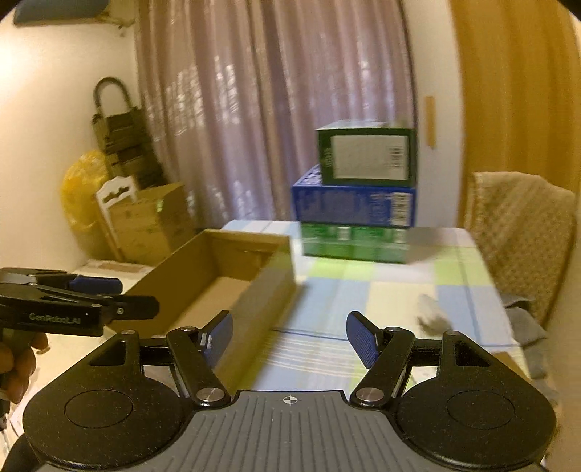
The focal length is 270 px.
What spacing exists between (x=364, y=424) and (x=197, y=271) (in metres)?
0.590

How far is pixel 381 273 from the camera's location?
1.952 feet

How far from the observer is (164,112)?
1.683 metres

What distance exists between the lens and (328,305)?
53.1 centimetres

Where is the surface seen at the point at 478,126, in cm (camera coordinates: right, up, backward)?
(52.3, 34.3, -55.6)

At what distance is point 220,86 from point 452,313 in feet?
5.690

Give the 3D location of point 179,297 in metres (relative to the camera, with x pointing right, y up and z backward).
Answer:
(-0.233, -0.100, -0.544)

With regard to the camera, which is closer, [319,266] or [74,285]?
[74,285]

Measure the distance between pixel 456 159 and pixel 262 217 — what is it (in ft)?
4.609

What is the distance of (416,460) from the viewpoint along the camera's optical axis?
1.39 inches

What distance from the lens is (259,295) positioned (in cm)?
42.9

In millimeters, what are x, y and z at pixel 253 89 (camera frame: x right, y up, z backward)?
(-211, 973, -1427)

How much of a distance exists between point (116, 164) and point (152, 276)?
1.561 metres

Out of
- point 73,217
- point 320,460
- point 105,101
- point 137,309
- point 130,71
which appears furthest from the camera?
point 130,71

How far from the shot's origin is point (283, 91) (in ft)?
4.555

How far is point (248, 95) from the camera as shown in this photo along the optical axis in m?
1.472

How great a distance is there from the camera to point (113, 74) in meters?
1.424

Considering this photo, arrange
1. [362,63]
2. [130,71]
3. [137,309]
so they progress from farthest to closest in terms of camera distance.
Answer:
[130,71] → [362,63] → [137,309]

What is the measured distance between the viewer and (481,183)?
58.3cm

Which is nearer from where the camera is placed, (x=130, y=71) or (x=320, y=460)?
(x=320, y=460)

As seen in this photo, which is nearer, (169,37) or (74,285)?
(74,285)

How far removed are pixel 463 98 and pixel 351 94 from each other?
2.984ft

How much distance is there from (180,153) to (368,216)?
1.693 m
